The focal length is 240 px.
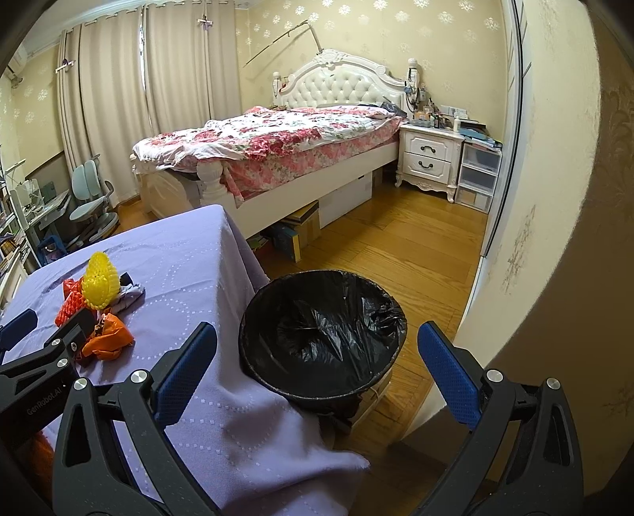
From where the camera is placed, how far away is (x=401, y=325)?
0.365 m

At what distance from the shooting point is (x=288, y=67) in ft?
7.982

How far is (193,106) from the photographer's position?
2401mm

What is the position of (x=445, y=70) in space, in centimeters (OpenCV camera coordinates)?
(113.9, -166.3, 147.5)

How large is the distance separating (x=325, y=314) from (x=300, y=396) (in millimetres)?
212

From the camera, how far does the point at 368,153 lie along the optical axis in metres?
1.528

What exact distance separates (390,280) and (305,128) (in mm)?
845

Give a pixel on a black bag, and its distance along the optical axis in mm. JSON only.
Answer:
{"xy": [323, 334], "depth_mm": 464}

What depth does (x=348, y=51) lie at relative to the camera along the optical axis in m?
1.889

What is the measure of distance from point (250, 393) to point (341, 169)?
1.327m

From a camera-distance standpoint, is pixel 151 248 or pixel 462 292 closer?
pixel 151 248

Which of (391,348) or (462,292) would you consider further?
(462,292)

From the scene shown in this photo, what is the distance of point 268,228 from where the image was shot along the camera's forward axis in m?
1.281

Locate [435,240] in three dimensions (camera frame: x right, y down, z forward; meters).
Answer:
(0.709, -0.098, 1.357)

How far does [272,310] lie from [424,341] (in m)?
0.400

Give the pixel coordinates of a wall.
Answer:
(555, 199)

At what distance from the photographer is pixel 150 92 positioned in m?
1.867

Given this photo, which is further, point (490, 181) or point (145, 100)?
point (145, 100)

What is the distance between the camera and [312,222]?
52.26 inches
